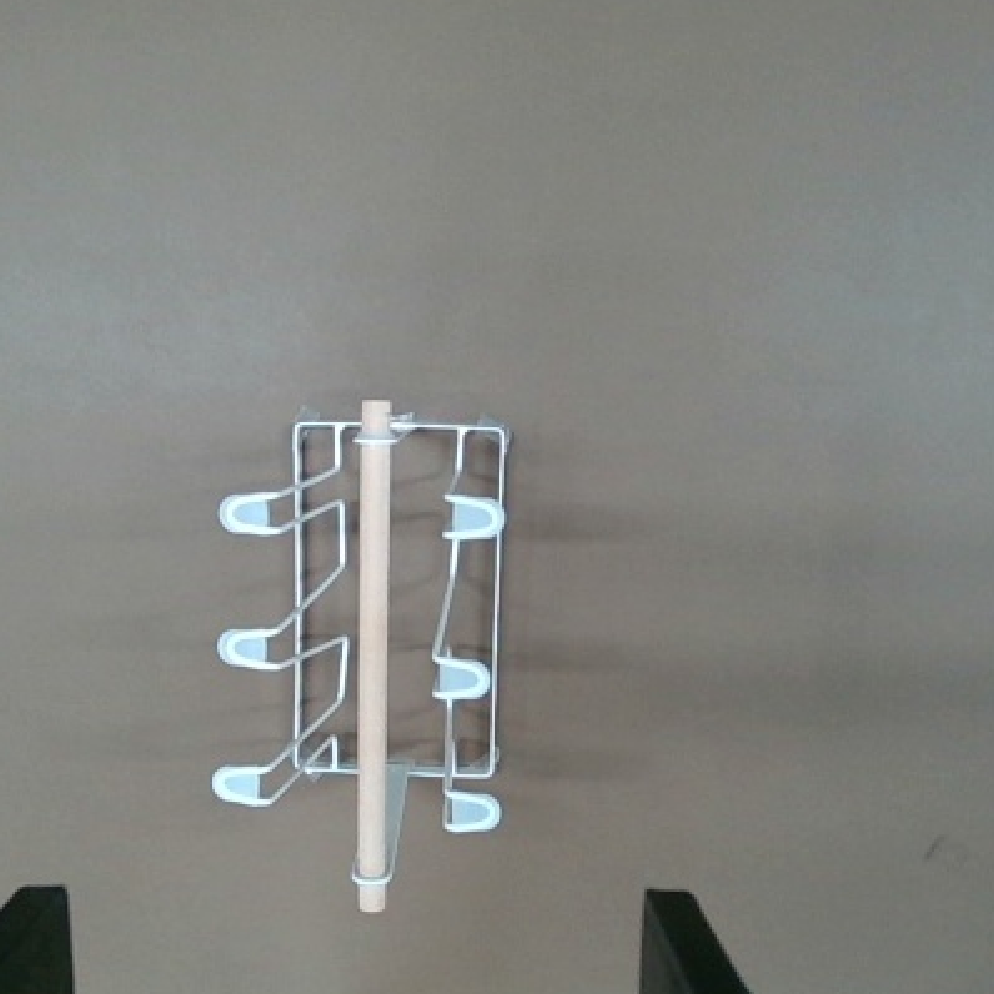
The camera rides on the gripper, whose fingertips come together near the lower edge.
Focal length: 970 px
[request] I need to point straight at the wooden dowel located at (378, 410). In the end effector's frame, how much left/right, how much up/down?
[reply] left: 0.3 inches, then up: 4.5 inches
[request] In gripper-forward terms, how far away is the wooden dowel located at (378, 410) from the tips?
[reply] 11.2 inches
